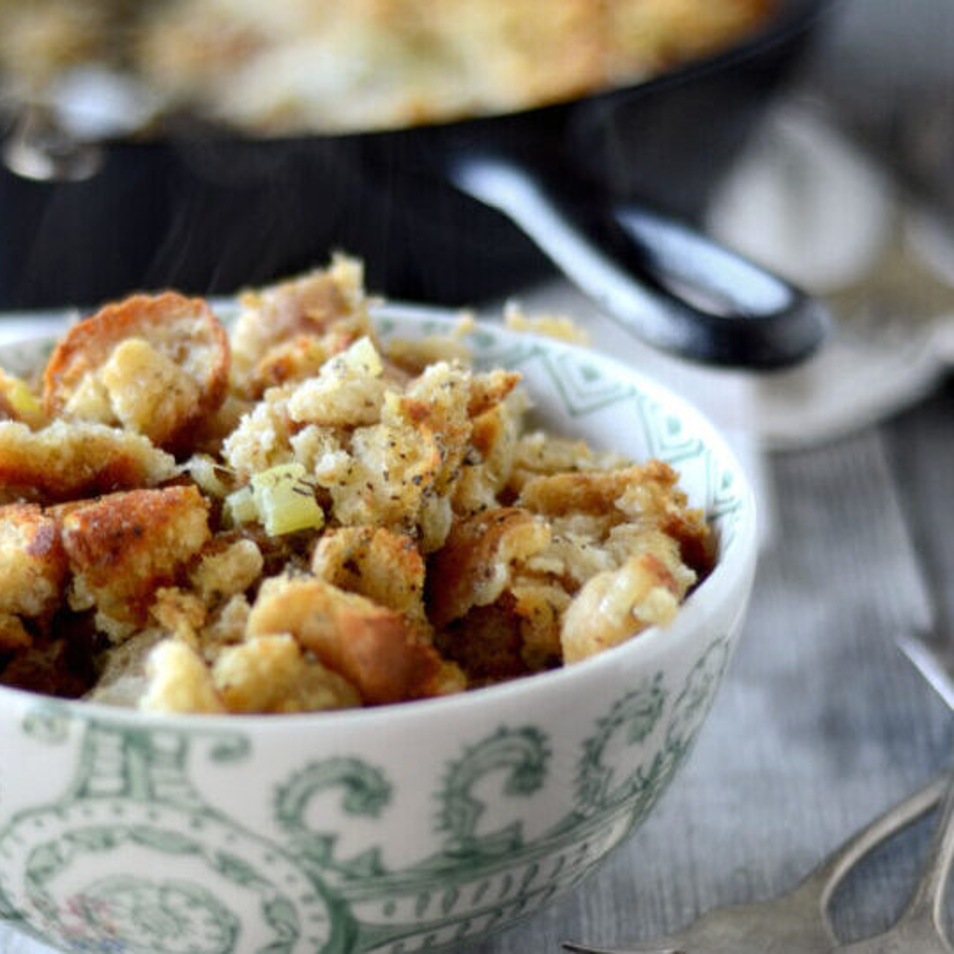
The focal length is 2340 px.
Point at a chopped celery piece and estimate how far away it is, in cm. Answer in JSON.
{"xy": [287, 500], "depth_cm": 37.0}
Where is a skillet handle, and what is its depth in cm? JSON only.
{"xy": [654, 272], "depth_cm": 45.1}
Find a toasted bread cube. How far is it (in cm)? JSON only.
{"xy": [68, 461], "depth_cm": 38.4}
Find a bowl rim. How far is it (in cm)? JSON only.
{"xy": [428, 707], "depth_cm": 32.7}
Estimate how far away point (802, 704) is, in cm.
48.5
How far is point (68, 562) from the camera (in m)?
0.367
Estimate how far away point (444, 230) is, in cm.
59.3
